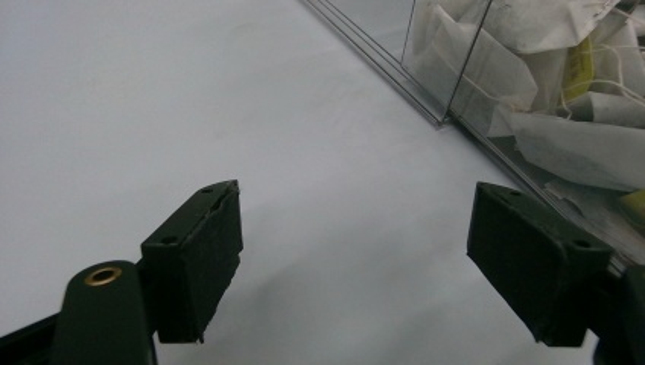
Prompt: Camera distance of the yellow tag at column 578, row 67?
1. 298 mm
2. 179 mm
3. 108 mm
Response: 3. 108 mm

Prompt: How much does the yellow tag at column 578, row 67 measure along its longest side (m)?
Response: 0.016 m

